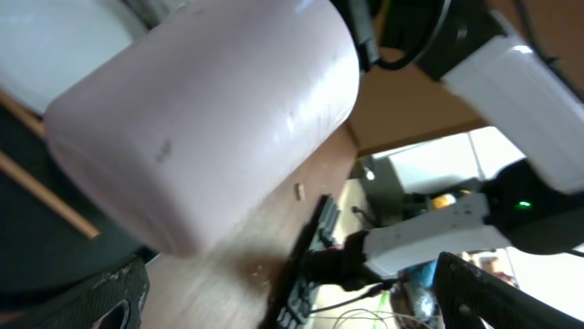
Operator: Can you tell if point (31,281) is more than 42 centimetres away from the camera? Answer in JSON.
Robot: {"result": false}
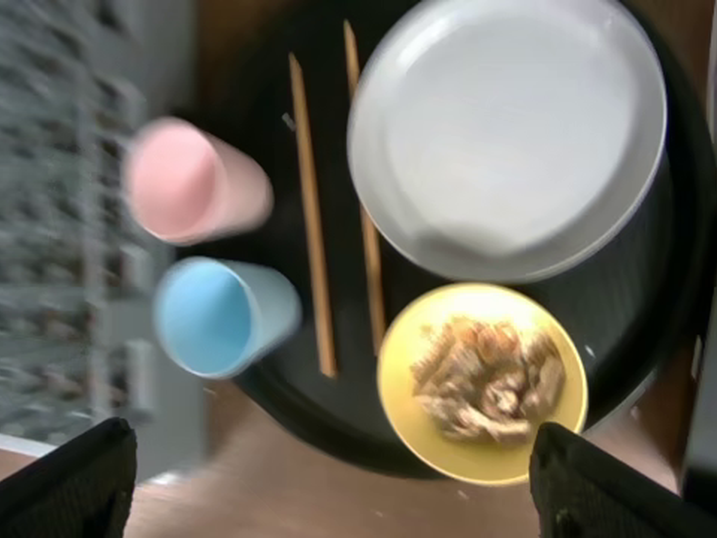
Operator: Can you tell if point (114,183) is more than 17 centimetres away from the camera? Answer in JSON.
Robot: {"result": true}
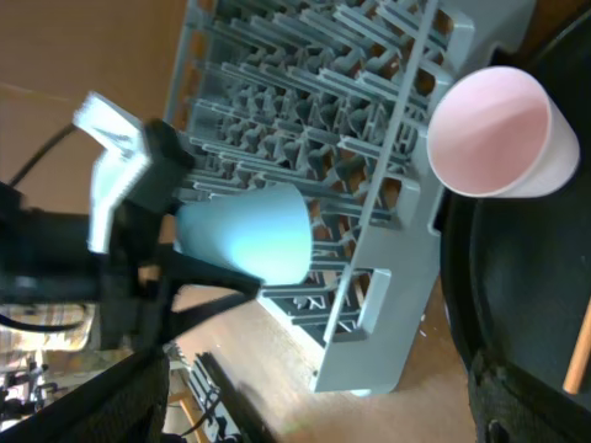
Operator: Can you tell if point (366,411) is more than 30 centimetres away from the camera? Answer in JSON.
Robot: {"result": true}
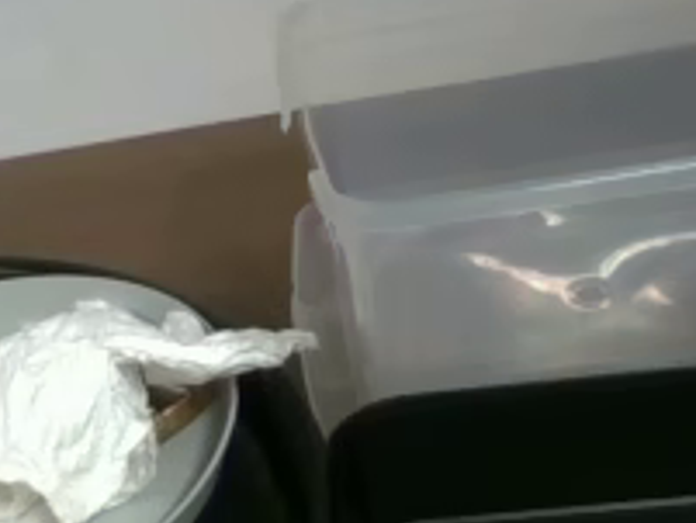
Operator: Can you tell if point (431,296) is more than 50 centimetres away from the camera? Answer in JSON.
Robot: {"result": false}
